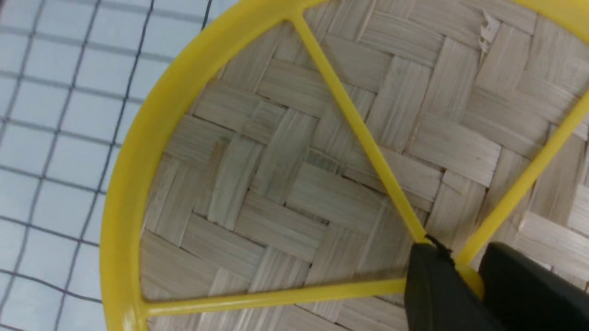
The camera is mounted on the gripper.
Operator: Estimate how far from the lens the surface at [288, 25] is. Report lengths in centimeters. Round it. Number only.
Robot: 16
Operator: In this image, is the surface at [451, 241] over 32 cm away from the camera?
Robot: no
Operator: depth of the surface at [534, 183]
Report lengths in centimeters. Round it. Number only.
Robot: 14
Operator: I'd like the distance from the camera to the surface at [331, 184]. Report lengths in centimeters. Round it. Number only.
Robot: 15
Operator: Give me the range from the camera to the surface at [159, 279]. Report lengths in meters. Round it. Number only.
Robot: 0.15
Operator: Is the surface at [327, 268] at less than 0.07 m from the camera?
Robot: no
